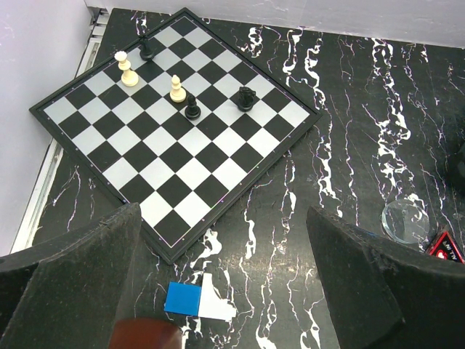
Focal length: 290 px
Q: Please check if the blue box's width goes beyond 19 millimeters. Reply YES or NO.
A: YES.
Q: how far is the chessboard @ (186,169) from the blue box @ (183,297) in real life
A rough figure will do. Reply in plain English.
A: Around 166 millimeters, point to point.
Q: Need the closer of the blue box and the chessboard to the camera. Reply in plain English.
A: the blue box
